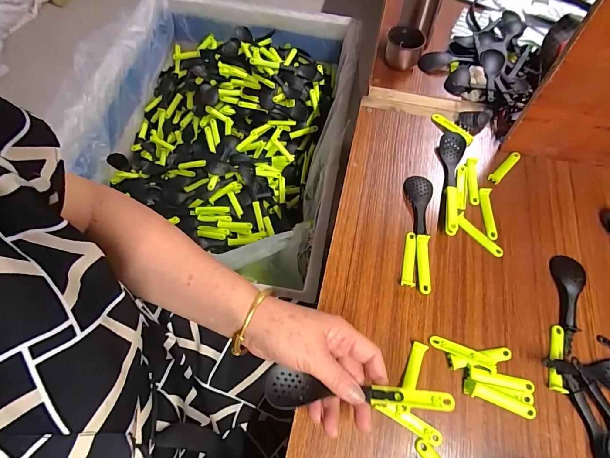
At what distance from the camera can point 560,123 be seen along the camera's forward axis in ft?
1.478

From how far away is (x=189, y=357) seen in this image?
1.508ft

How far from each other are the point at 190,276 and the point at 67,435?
148 mm

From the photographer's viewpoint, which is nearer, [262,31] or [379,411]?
[379,411]

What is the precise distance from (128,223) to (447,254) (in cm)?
37.1

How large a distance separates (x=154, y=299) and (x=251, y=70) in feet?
2.448

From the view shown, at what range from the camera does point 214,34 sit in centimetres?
105.8

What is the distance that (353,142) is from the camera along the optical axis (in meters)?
0.526

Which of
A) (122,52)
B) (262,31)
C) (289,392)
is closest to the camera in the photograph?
(289,392)

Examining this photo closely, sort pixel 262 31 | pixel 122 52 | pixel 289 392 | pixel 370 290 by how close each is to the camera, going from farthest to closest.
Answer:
1. pixel 262 31
2. pixel 122 52
3. pixel 370 290
4. pixel 289 392

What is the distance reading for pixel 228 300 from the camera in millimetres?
325

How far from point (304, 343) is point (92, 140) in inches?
31.79

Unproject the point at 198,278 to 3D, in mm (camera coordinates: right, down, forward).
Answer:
(-99, 47, 338)

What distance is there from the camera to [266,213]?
86.4cm

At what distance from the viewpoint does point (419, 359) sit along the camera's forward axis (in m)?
0.378

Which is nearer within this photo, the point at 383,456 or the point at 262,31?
the point at 383,456

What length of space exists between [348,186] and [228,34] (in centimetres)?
80.5

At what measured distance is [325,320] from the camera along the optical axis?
12.89 inches

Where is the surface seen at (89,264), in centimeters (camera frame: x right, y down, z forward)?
(-15.1, 2.6, 26.1)

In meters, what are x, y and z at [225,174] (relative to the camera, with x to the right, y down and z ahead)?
(-0.190, -0.133, 0.867)

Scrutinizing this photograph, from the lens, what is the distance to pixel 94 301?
0.818 feet

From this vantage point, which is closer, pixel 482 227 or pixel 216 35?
pixel 482 227

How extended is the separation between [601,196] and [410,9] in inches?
17.29
